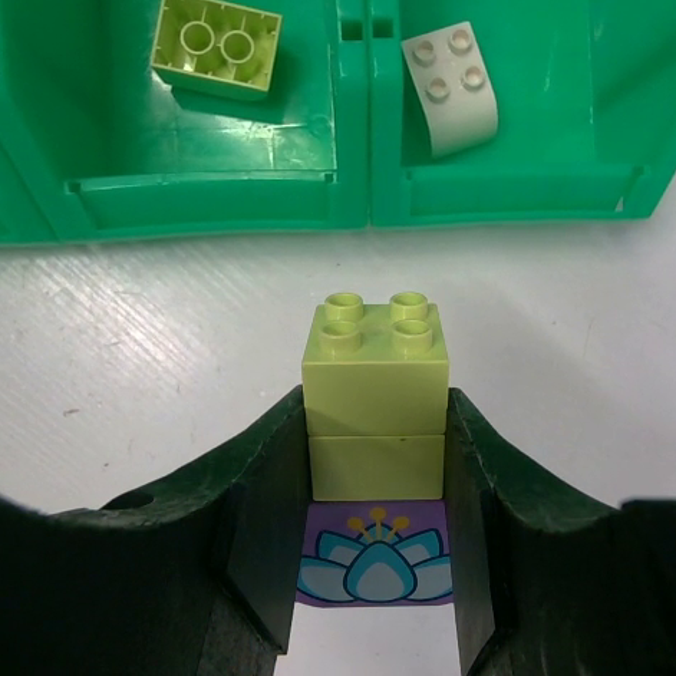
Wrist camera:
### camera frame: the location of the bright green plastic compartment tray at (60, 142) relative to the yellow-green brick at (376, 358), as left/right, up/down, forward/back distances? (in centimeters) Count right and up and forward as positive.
(-11.5, 7.3, 7.7)

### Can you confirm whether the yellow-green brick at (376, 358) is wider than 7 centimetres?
nope

